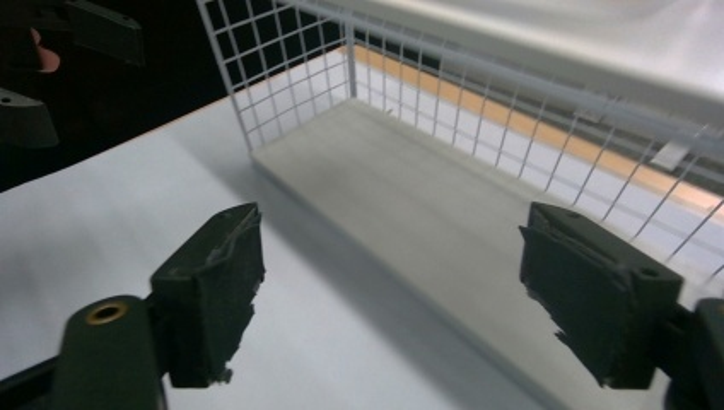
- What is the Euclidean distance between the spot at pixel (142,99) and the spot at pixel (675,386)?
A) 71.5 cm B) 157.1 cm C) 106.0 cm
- C)
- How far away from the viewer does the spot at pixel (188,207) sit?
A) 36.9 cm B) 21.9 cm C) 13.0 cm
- A)
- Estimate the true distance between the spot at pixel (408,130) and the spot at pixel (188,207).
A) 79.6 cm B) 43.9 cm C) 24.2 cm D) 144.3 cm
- C)
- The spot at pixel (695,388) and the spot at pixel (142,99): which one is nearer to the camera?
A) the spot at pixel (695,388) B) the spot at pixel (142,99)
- A)
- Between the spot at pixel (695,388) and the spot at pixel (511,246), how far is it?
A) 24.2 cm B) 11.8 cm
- A)
